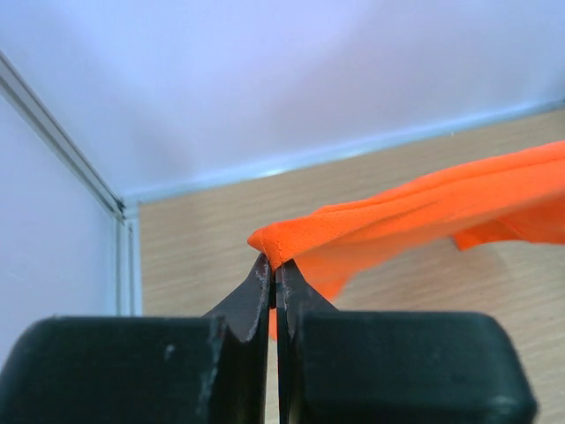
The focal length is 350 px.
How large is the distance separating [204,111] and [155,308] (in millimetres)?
384

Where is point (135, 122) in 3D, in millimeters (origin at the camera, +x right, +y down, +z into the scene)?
(-276, -171, 643)

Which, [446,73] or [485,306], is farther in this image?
[446,73]

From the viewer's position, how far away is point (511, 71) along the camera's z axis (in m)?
0.775

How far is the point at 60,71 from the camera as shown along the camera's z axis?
0.534 metres

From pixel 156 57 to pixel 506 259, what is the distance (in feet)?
2.407

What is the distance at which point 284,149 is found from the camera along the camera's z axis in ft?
2.635

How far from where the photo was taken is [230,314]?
0.082 meters

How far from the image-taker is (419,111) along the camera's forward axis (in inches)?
31.86

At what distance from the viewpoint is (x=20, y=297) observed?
1.496ft

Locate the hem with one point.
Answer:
(353, 234)

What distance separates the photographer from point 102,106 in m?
0.600

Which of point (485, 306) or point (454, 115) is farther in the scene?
point (454, 115)

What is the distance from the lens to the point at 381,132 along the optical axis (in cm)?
83.4

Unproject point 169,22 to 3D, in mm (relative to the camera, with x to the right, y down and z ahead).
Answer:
(-169, -286, 512)

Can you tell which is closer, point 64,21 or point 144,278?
point 64,21

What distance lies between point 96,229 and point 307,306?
2.441 ft

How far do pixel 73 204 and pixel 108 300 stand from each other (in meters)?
0.202
